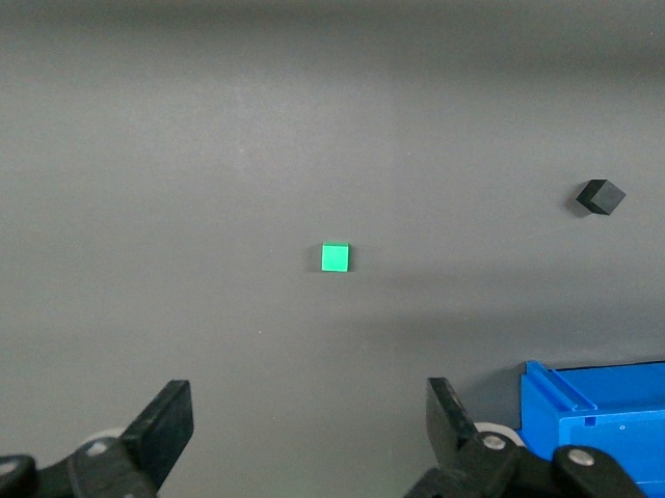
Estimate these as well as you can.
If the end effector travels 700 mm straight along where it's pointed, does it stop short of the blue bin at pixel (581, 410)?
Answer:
No.
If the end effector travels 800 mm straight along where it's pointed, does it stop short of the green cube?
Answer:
No.
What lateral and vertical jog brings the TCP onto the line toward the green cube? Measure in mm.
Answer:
9 right, 20 up
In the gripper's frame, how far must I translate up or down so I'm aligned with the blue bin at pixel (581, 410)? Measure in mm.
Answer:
144 down
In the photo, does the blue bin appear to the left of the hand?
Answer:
No.
